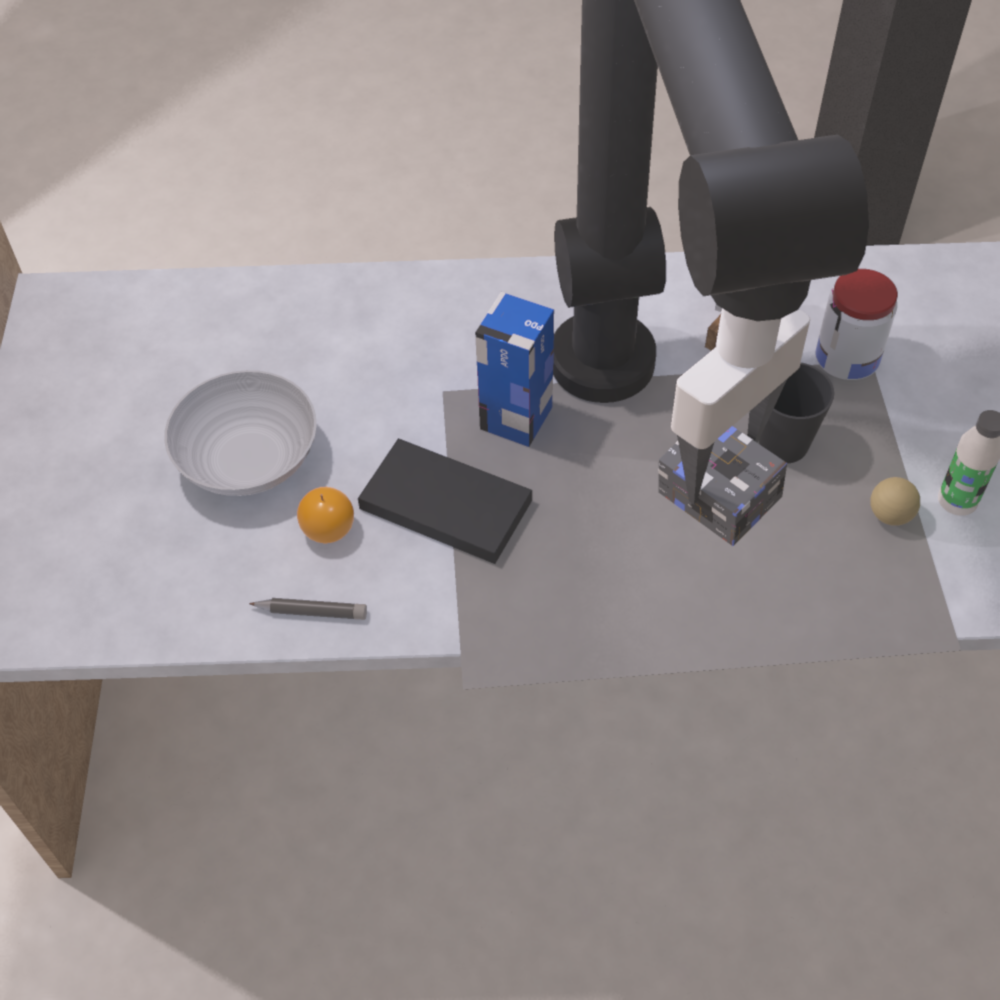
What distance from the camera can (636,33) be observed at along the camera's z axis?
1.34m

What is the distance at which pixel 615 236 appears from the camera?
1549 millimetres

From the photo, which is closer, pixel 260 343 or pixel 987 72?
pixel 260 343

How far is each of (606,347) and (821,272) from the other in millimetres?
695

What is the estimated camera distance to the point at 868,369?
174.1cm

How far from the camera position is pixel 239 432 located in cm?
172.4

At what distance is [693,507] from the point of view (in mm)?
1271

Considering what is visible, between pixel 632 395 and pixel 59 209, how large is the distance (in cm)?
163.1

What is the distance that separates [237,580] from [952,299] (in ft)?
3.29

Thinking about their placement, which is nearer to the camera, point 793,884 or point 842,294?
point 842,294

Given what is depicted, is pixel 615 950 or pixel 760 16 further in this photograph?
pixel 760 16

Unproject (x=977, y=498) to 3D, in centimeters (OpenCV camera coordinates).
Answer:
(55.8, -0.2, 161.2)

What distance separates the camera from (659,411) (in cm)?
173.6

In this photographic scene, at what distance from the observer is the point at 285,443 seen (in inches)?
67.33

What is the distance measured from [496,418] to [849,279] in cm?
46.4

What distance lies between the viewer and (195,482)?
161.2 centimetres

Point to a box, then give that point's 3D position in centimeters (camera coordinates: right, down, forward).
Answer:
[727,485], at (20.4, -1.3, 123.6)

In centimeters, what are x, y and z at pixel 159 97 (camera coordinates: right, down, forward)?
(-75.8, -89.6, 307.2)
